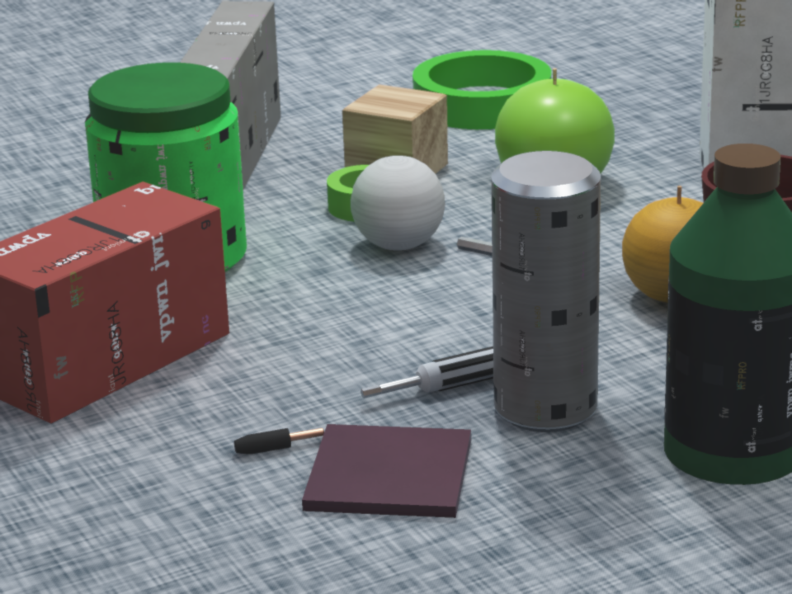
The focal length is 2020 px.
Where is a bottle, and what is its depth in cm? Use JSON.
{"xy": [732, 327], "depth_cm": 93.2}
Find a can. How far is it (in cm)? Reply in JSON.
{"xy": [545, 289], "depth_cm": 98.0}
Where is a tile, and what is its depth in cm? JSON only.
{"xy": [388, 471], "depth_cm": 97.7}
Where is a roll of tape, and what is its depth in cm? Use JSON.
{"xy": [478, 75], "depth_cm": 147.3}
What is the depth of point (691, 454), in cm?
97.2
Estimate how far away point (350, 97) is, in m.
1.47
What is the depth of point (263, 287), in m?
1.18
